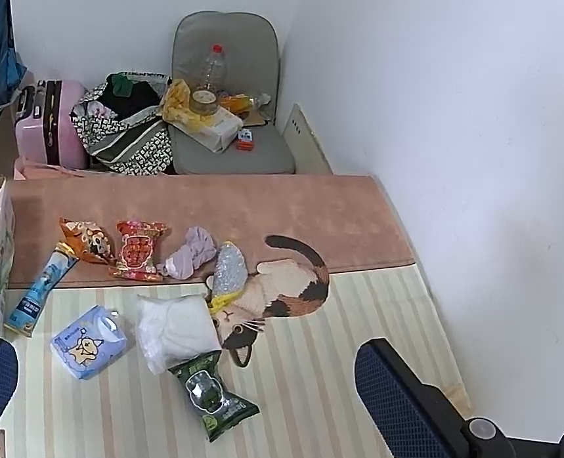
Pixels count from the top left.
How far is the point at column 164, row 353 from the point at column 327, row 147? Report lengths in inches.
32.0 inches
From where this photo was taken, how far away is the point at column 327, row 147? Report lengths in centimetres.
115.3 centimetres
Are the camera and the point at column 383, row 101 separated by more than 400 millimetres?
yes
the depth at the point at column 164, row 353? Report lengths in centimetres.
50.1 centimetres
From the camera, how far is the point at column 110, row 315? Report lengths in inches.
20.1 inches
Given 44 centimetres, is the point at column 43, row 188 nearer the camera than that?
no
